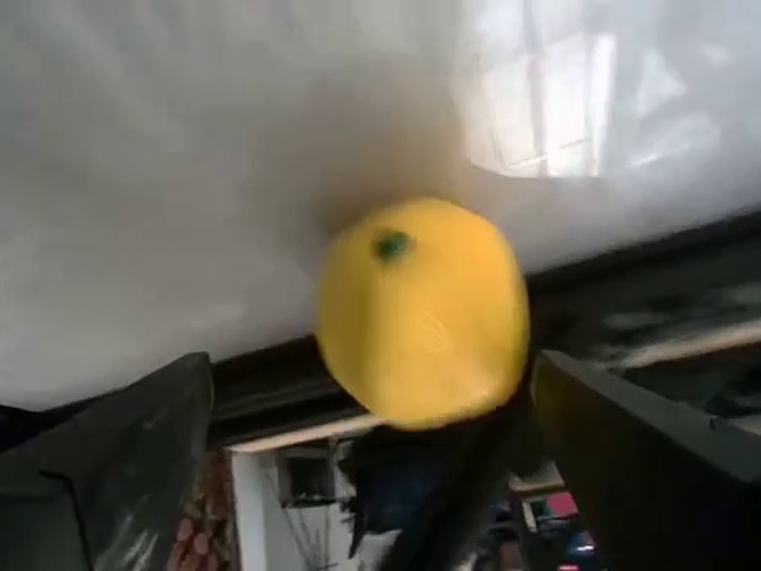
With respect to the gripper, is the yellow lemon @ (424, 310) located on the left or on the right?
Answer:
right
